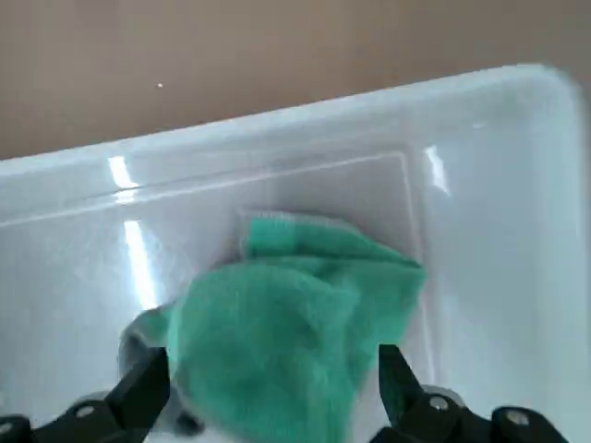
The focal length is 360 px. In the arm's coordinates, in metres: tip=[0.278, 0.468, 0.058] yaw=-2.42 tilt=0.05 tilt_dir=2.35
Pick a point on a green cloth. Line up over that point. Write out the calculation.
Green cloth: pixel (271, 337)
Where the gripper would land: (277, 348)
Gap right in the picture ≈ -0.003 m
Gap up in the picture ≈ 0.004 m
Picture right, in the arm's axes = (cos(yaw), sin(yaw)) = (cos(-2.42), sin(-2.42)) = (-0.751, -0.661)
Picture up, in the arm's axes = (-sin(yaw), cos(yaw)) = (0.661, -0.751)
Move = gap right × picture right + gap up × picture up = -0.003 × (-0.751, -0.661) + 0.004 × (0.661, -0.751) = (0.005, -0.001) m
New position = tip + move = (0.278, 0.468) + (0.005, -0.001) = (0.283, 0.467) m
Length of the move = √(0.005² + (-0.001)²) = 0.005 m
Lined up before moving (within 0.02 m)? 0.005 < 0.02, so yes
